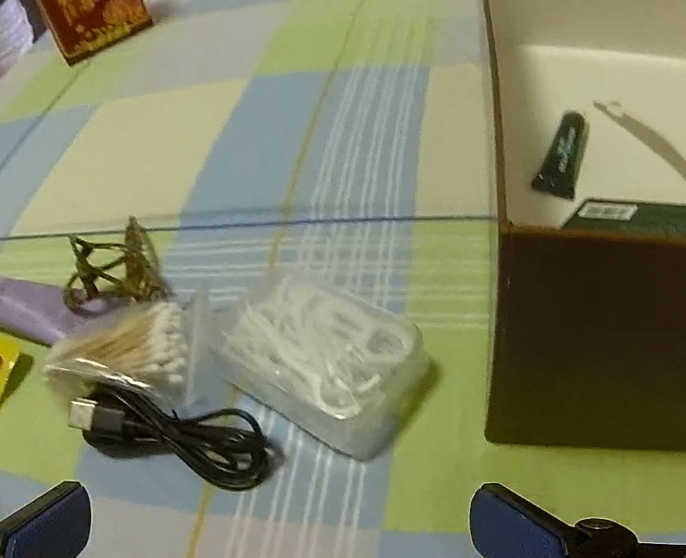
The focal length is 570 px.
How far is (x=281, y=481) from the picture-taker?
22.7 cm

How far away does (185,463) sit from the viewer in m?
0.238

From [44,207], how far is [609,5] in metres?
0.454

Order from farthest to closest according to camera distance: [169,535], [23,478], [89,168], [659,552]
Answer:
1. [89,168]
2. [23,478]
3. [169,535]
4. [659,552]

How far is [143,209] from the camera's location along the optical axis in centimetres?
36.5

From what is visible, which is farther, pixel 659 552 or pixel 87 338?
pixel 87 338

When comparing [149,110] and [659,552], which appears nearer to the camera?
[659,552]

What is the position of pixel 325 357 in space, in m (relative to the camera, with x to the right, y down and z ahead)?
(-0.007, 0.032, 0.238)

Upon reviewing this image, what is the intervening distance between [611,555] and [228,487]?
0.595 feet

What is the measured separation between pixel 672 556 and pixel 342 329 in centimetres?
17.8

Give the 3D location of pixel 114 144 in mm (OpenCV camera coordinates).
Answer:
(-176, -110, 429)

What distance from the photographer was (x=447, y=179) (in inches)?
13.29

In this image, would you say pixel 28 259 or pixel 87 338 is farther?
pixel 28 259

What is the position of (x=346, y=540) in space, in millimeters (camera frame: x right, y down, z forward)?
(3, 98, 206)

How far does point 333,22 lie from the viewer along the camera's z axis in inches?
19.93

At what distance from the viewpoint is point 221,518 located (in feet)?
0.718

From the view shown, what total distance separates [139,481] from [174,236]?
0.516 feet

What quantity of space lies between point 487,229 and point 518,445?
0.125m

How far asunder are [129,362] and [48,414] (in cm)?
6.3

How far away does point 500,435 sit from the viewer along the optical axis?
0.219 m

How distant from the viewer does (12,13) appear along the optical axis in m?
1.277

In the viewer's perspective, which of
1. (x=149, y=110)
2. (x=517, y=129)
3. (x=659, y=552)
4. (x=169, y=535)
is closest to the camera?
(x=659, y=552)

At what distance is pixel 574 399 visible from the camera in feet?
0.620
